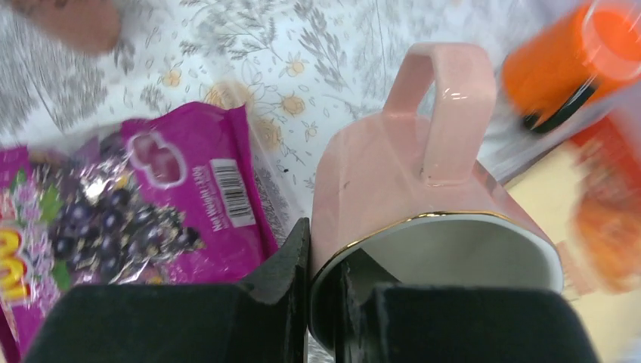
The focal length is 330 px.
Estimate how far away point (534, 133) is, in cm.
31.4
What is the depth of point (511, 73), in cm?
33.4
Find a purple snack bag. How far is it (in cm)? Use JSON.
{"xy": [137, 211], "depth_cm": 18.4}
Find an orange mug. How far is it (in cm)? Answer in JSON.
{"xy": [577, 62], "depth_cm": 27.2}
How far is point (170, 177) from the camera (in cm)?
19.1
